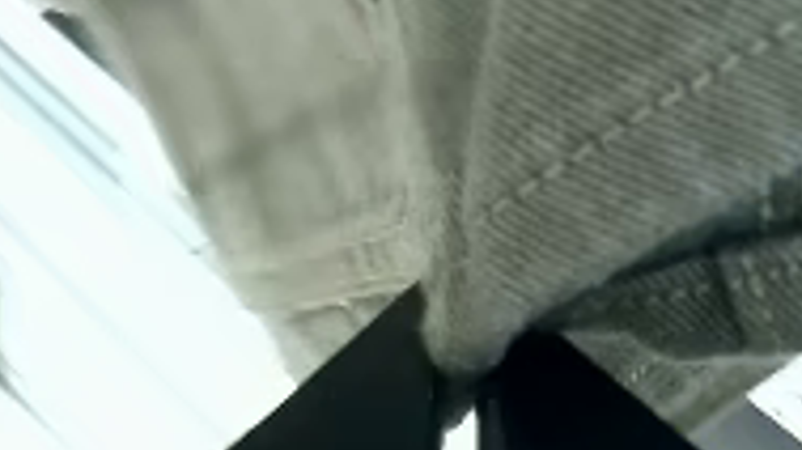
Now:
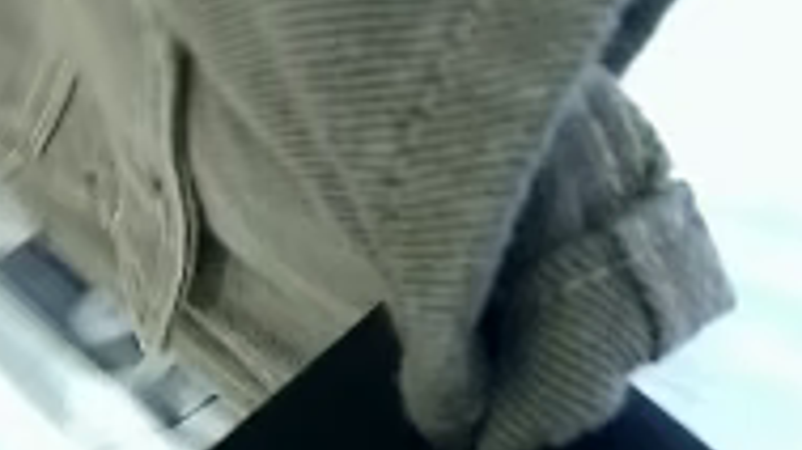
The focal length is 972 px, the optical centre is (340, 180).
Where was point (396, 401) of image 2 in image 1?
on the gripper
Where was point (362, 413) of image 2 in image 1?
on the gripper
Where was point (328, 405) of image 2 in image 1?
on the gripper
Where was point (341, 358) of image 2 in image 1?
on the gripper
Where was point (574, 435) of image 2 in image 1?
on the gripper
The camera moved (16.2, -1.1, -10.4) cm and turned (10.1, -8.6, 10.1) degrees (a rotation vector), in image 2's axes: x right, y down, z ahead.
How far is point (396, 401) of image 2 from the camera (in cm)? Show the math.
Match in image 1: it moves with the camera, so can't triangulate
Estimated depth ≈ 11.5 cm
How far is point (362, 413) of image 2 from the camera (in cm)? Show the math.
Match in image 1: it moves with the camera, so can't triangulate
Estimated depth ≈ 11.3 cm
